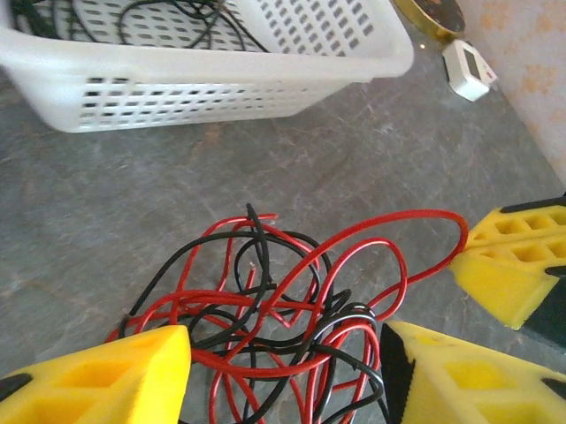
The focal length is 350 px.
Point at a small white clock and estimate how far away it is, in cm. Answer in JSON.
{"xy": [472, 77], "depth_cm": 48.3}
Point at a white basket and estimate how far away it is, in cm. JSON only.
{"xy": [329, 44], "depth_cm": 28.3}
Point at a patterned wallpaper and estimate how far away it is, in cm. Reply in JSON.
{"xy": [519, 34], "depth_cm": 59.8}
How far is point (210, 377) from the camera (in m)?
0.199
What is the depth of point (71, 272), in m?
0.186
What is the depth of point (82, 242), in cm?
19.5
